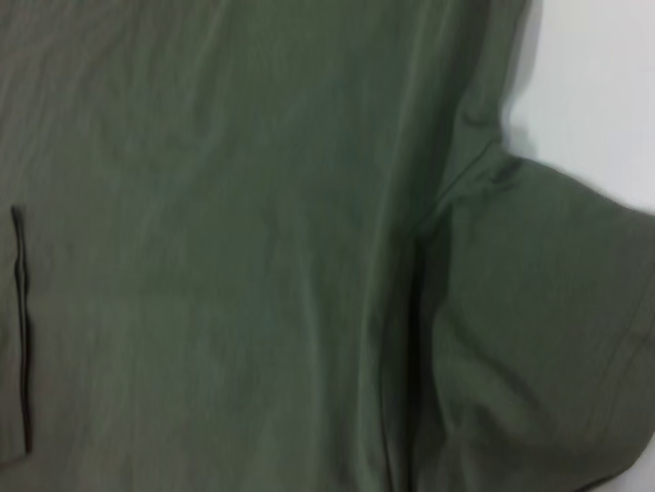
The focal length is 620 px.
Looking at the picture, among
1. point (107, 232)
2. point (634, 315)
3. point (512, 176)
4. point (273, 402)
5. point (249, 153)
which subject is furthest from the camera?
point (107, 232)

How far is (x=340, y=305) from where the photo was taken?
0.902 feet

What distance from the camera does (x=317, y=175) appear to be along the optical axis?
301 millimetres

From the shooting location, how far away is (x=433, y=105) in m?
0.27

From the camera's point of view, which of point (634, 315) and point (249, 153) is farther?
point (249, 153)

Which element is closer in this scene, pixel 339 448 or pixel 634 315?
pixel 634 315

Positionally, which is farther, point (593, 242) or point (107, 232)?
point (107, 232)

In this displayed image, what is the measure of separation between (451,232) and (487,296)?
31 mm

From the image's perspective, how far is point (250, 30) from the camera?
35.8 centimetres

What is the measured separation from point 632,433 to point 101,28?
0.44m

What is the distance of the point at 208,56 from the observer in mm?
376

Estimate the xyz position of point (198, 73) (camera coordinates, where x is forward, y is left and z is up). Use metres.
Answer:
(0.377, 0.082, 0.106)

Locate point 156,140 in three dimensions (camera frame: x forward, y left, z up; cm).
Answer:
(38.6, 11.0, 6.6)

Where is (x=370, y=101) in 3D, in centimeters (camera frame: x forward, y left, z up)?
(29.1, -1.8, 6.8)

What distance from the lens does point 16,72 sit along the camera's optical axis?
1.743ft

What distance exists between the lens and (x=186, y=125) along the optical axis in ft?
1.22

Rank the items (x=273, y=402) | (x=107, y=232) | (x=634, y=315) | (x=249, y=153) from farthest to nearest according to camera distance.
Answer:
(x=107, y=232) > (x=249, y=153) > (x=273, y=402) > (x=634, y=315)

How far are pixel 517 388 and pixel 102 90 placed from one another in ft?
1.16

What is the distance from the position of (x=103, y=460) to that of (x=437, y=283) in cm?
21.2

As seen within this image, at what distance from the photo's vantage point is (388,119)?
28.2 centimetres

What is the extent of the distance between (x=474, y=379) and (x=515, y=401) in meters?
0.02

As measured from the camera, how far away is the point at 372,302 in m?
0.26

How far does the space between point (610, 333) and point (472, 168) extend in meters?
0.08
